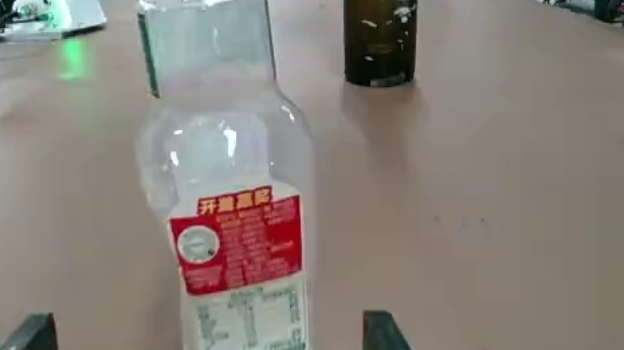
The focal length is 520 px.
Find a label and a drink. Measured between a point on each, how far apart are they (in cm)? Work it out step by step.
Label: pixel (239, 250), depth: about 16.3 cm
Drink: pixel (224, 146), depth: about 15.5 cm
Offset across the image: about 3.3 cm
Depth offset = 16.3 - 15.5 = 0.8 cm
Straight-line distance = sqrt(offset across the image^2 + depth offset^2) = sqrt(3.3^2 + 0.8^2) = 3.4 cm
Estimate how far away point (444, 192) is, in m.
0.38
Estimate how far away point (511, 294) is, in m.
0.28
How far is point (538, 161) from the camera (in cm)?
41.3
